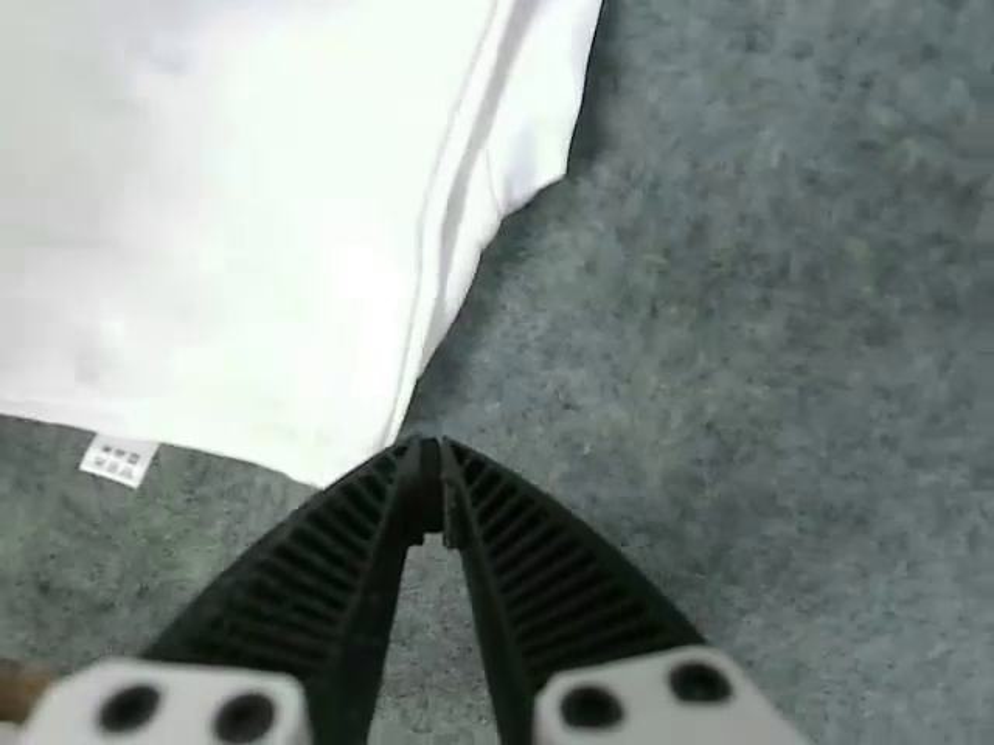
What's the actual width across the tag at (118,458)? about 0.6 in
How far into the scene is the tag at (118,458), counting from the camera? about 7.4 in
